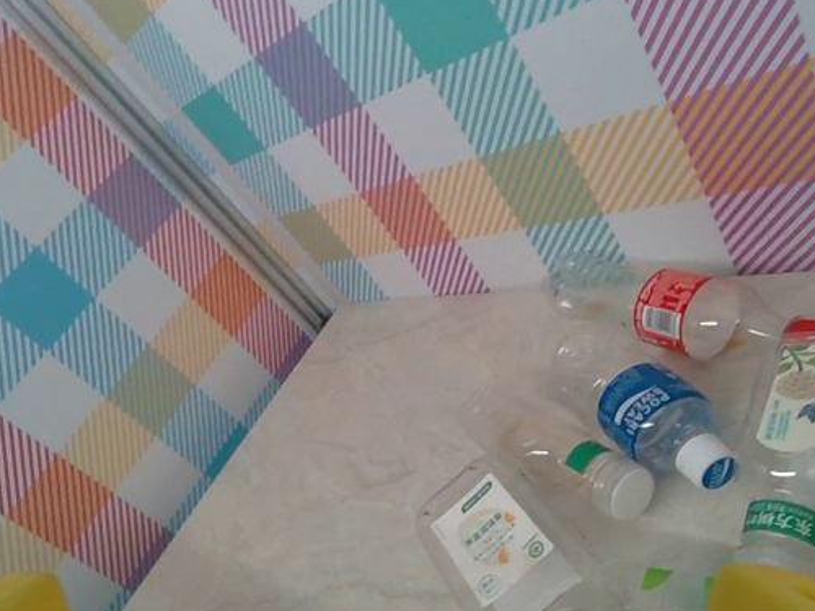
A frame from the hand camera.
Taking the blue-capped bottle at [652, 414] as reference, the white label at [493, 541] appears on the left side in the photo.
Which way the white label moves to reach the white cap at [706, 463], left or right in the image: right.
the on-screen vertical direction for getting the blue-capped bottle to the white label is down
